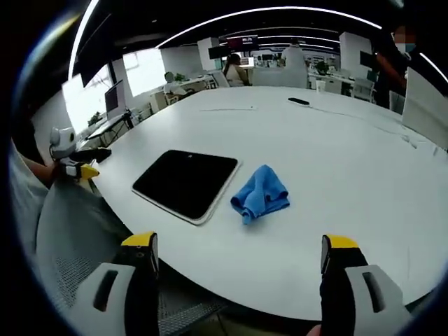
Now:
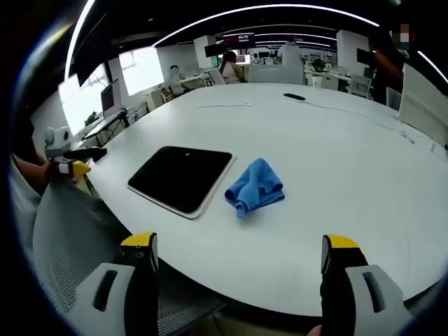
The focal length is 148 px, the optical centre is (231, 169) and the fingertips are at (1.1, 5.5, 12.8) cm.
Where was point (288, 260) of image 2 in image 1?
[291, 266]
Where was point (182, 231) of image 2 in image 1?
[187, 236]
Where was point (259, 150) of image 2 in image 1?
[263, 155]
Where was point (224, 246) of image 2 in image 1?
[229, 251]
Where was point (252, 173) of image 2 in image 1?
[257, 180]
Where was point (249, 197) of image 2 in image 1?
[255, 204]
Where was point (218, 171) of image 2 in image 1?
[224, 177]
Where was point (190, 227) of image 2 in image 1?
[195, 233]
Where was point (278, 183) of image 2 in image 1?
[283, 190]
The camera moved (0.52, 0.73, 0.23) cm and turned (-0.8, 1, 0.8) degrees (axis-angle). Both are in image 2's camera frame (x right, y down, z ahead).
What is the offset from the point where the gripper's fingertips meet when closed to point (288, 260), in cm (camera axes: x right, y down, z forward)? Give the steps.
Same point in image 1: (291, 266)
Lens distortion: too large to triangulate
Estimated depth ≈ 13.9 cm
Right of the camera ≈ 6.7 cm
Down from the camera ≈ 10.7 cm
Offset = (right, down, depth) - fingertips = (6.7, 10.7, 13.9) - (1.1, 5.5, 12.8) = (5.6, 5.2, 1.1) cm
Between the fingers? no
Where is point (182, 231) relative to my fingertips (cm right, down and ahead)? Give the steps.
Same point in image 1: (187, 236)
Lens distortion: small
With the camera's turn undone = (187, 236) rotated by (0.8, -1, -0.8) degrees = (185, 234)
Shift in x = 185 - 182 = 3 px, too small to triangulate
Estimated depth ≈ 19.1 cm
Right of the camera ≈ -7.1 cm
Down from the camera ≈ 8.9 cm
Offset = (right, down, depth) - fingertips = (-7.1, 8.9, 19.1) - (1.1, 5.5, 12.8) = (-8.2, 3.4, 6.3) cm
Between the fingers? no
